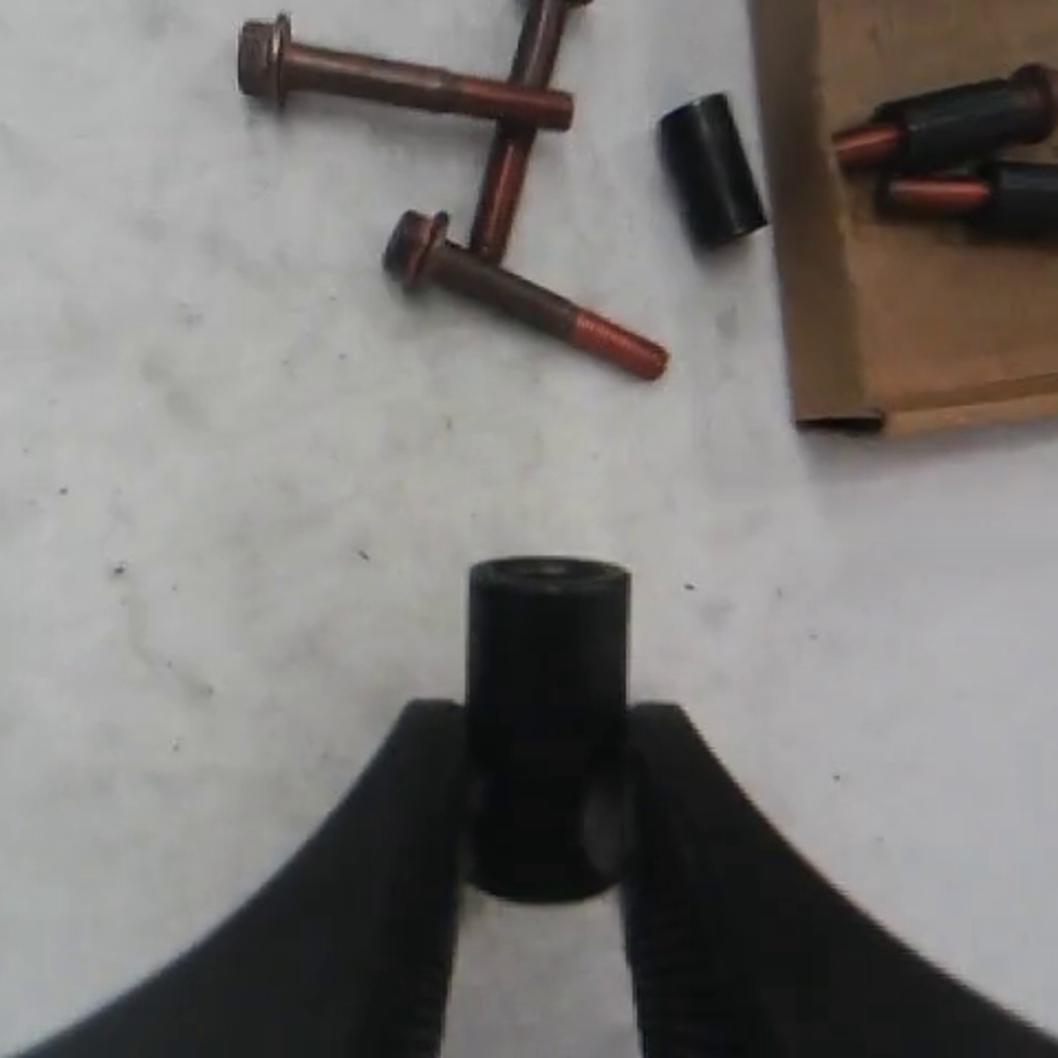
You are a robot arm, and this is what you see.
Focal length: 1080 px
1. Which is nearer to the camera, would you say: the cardboard box or the counter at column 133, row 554?
counter
2. Quick check: how far is the black sleeve at column 545, row 640 from the cardboard box at column 990, row 309? Measure in centimeters. Just the number.
23.2
3. Guess the length of the black sleeve. Measure in centimeters. Just the number.
3.5
4. Not the length, the width: how wide is the black sleeve? Measure in centimeters. Just the number.
1.6
5. Camera distance of the black sleeve? Measure in centimeters. Just the number.
10.9
